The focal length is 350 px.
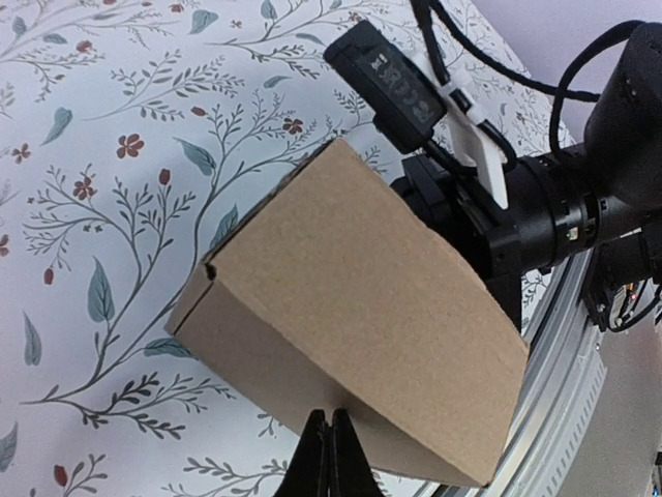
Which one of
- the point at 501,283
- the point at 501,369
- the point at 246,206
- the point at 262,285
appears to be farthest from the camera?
the point at 246,206

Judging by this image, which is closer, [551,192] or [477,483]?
[477,483]

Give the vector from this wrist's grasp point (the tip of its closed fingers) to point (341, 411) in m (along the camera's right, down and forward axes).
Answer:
(0.003, -0.008, -0.005)

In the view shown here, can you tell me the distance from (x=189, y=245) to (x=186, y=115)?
0.083m

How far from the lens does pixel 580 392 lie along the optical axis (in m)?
0.286

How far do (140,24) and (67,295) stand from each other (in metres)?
0.192

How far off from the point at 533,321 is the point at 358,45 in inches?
10.95

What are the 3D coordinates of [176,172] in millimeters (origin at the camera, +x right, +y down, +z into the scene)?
(-85, -40, 182)

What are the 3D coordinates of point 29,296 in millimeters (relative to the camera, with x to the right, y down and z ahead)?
(-149, 27, 131)

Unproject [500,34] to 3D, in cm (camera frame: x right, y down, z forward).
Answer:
(29.8, -36.1, 48.8)

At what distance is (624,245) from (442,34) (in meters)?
0.349

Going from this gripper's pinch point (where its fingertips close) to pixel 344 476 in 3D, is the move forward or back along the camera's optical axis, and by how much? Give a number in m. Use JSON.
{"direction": "back", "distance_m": 0.032}

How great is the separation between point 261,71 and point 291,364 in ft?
0.684

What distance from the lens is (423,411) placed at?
8.7 cm

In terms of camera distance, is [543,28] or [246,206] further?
[543,28]

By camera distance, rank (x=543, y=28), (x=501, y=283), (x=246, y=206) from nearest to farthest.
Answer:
(x=501, y=283) < (x=246, y=206) < (x=543, y=28)

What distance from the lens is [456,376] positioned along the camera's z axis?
0.313 ft

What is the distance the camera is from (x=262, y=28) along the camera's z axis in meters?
0.239

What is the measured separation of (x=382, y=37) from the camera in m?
0.113

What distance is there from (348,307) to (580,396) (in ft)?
1.184

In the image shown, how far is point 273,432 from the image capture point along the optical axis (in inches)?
6.50

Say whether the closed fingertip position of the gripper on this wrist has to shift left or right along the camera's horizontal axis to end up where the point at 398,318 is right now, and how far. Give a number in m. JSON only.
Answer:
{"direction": "right", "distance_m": 0.019}

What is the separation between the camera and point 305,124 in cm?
22.9

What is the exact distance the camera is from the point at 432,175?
169mm

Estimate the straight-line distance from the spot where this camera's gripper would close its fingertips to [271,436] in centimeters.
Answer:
9.1

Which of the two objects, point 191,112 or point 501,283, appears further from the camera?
point 191,112

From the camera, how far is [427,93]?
0.122 m
